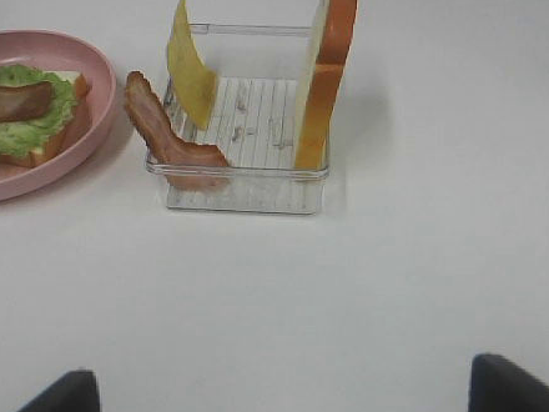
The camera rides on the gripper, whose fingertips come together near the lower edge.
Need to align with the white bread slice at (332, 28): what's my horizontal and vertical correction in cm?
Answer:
4.4 right, then 5.7 up
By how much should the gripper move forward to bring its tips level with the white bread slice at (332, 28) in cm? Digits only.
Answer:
32.9
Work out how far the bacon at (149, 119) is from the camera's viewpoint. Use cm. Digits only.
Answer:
44.6
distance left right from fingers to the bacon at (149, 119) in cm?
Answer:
8.3 left
